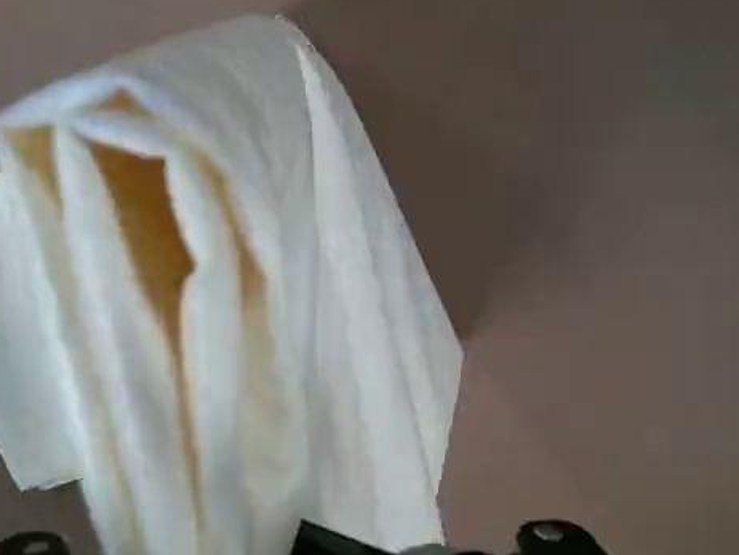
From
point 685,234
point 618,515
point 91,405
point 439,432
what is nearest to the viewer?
point 91,405

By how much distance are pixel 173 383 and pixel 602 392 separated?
1.308ft

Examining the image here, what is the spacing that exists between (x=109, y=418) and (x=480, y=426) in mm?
394

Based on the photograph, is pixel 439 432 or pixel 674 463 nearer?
pixel 439 432

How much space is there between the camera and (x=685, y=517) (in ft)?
1.561

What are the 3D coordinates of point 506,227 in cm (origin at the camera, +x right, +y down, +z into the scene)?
(8.7, -3.2, 40.9)

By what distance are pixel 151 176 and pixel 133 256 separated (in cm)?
1.6

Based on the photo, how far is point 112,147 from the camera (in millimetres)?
110

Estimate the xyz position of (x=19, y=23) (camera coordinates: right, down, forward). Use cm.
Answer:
(-22.6, -16.5, 38.0)

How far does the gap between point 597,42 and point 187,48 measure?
0.292 meters

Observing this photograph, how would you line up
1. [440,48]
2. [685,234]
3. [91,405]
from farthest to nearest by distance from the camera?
1. [685,234]
2. [440,48]
3. [91,405]

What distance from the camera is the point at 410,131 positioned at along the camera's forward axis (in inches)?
15.43

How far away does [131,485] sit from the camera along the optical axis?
3.75 inches

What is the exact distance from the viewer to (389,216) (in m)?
0.296

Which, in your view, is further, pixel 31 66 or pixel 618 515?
pixel 618 515

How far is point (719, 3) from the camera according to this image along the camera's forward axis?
36.0 cm

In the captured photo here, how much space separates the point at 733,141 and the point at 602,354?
0.504 ft

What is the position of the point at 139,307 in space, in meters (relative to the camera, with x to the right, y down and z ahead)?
(-0.038, 0.005, 0.100)

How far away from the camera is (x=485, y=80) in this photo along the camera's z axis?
38.0 centimetres

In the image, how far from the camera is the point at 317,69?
0.874ft

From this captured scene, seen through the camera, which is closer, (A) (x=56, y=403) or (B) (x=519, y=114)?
(B) (x=519, y=114)

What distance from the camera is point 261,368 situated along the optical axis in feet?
0.389

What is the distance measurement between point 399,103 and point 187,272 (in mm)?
298
